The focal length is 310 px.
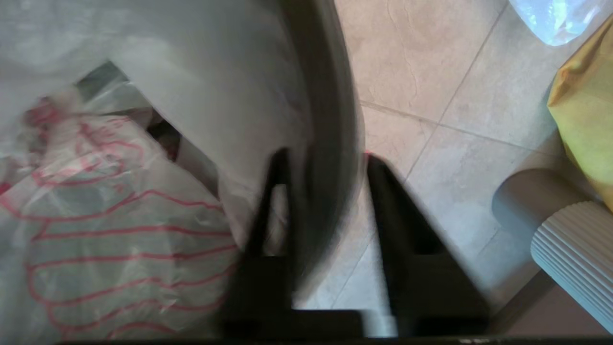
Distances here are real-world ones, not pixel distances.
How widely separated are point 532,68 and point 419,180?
0.227 metres

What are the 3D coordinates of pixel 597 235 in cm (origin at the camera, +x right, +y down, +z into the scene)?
(41.6, 8.9, 43.6)

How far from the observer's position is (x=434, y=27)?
0.377 m

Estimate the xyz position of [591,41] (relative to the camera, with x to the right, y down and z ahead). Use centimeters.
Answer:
(40.5, -18.8, 43.5)

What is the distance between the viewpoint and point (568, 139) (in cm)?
46.5

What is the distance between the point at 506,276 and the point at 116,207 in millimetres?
876

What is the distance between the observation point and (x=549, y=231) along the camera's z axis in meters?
0.475

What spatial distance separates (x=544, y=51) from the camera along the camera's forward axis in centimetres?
43.2

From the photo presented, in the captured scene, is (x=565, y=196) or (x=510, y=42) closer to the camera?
(x=510, y=42)

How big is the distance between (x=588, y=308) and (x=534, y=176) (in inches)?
8.55

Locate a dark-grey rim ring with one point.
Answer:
(330, 120)

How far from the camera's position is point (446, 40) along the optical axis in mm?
389

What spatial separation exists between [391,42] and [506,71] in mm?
191

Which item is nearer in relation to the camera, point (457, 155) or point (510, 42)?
point (510, 42)

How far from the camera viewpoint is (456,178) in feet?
1.729

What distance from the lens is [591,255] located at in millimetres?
428

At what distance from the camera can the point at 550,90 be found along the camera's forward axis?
1.538 ft

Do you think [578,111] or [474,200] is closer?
[578,111]
